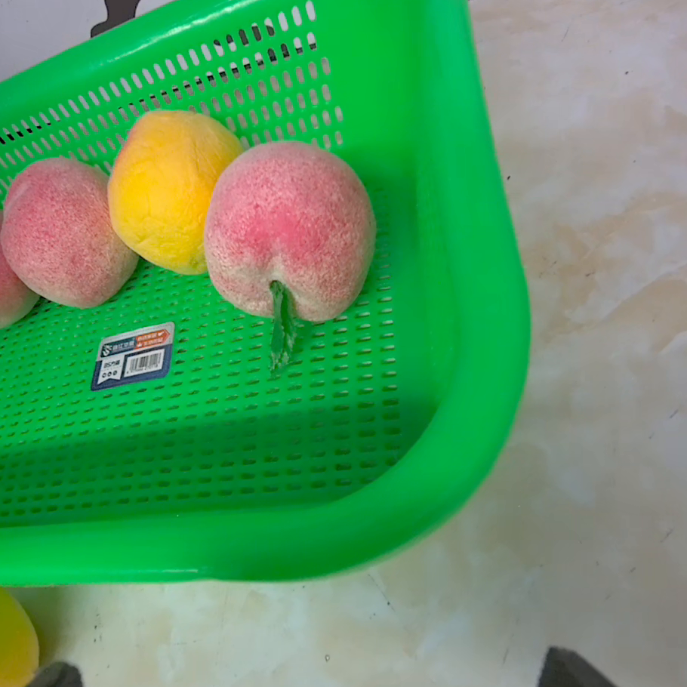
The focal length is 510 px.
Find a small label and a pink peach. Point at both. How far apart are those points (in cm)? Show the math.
Small label: at (134, 358), depth ≈ 30.4 cm
Pink peach: at (290, 216), depth ≈ 21.4 cm
Gap across the image ≈ 10.9 cm
Depth gap = 30.4 - 21.4 = 9.0 cm
Total distance = √(gap across the image² + depth gap²) = √(10.9² + 9.0²) = 14.1 cm
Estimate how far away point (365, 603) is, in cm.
20.7
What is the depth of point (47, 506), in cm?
28.2
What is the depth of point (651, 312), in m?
0.21
